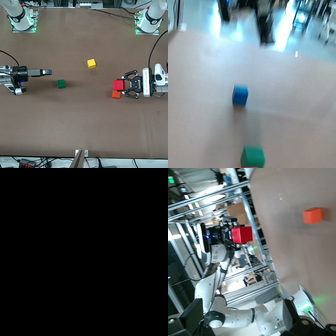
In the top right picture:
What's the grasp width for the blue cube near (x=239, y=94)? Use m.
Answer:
0.054 m, roughly.
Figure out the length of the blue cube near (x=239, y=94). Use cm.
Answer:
around 7.6 cm
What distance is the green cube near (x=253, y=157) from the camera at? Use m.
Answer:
The camera is 0.582 m from the green cube near (x=253, y=157).
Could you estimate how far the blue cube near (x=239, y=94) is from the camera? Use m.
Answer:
I'd say 0.830 m.
